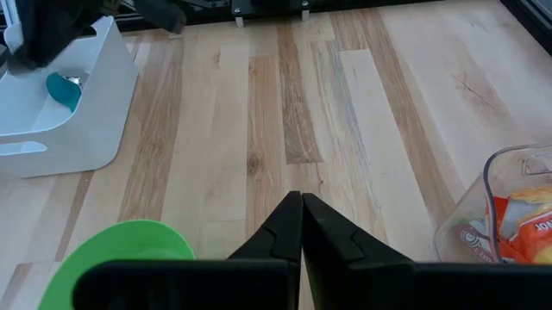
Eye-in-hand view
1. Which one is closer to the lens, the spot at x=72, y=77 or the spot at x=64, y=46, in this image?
the spot at x=64, y=46
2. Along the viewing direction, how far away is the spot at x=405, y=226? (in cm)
26.2 centimetres
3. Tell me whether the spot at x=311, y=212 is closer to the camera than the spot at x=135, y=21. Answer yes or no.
yes
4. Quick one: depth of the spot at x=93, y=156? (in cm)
30.2 centimetres
